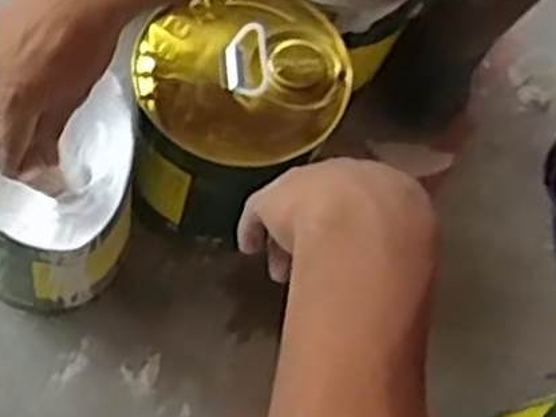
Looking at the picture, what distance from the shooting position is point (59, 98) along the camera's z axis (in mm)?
570

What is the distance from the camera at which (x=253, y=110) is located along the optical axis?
0.693m

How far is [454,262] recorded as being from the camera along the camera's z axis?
2.853ft

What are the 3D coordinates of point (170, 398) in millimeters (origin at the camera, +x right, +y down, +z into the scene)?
(-98, 170, 805)

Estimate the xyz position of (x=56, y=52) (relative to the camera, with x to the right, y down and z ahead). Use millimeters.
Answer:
(-137, -97, 539)

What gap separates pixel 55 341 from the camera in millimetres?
803

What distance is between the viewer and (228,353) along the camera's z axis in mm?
835

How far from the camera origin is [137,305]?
0.848 m

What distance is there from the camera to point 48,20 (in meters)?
0.536

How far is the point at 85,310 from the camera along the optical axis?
2.714 ft

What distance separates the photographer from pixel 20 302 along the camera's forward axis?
798mm

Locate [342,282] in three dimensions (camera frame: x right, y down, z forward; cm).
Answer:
(2.2, 2.9, 37.4)

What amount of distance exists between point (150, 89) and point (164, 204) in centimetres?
13.3
